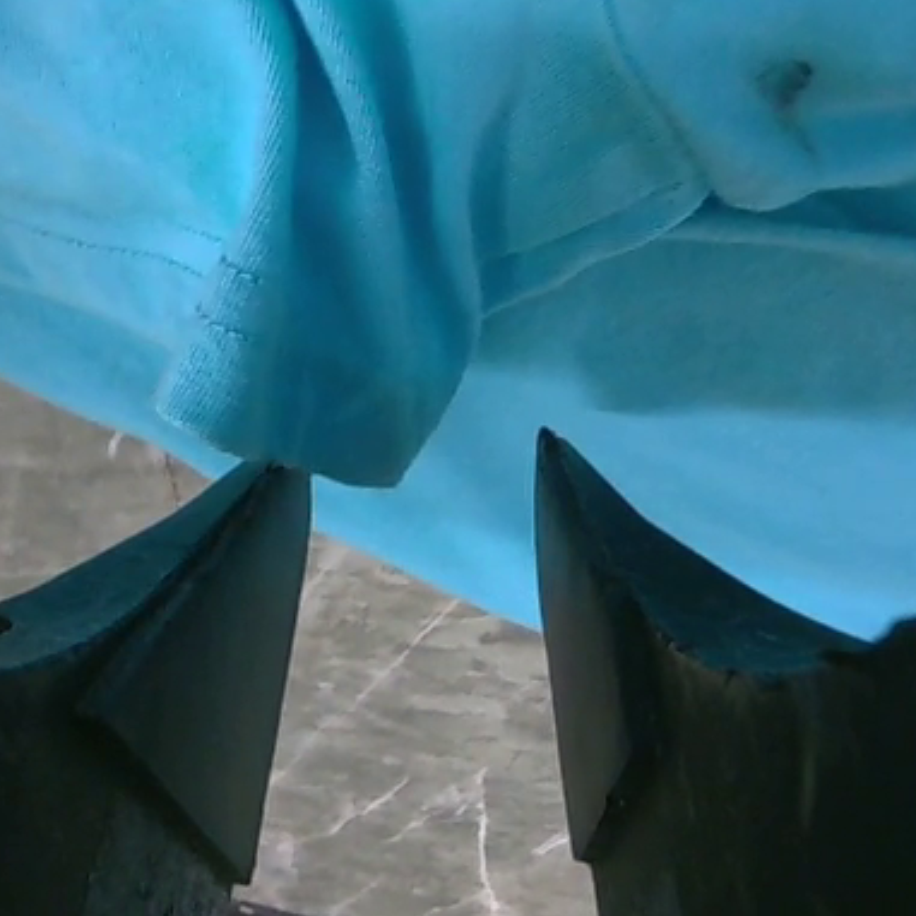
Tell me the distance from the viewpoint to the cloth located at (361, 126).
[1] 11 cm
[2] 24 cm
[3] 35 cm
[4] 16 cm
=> [1]
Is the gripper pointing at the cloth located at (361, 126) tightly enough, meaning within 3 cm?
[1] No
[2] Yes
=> [1]
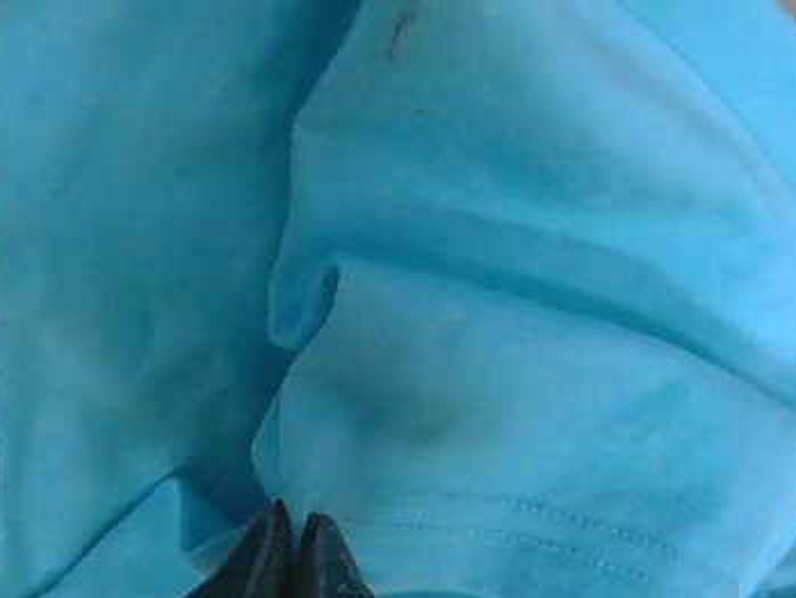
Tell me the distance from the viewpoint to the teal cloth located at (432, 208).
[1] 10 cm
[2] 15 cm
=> [2]
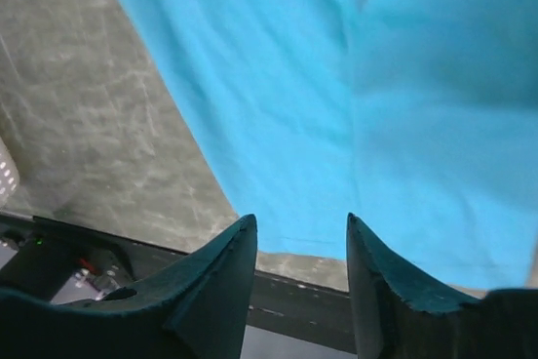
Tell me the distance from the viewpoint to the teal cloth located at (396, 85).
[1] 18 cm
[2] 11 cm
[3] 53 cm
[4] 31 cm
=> [1]
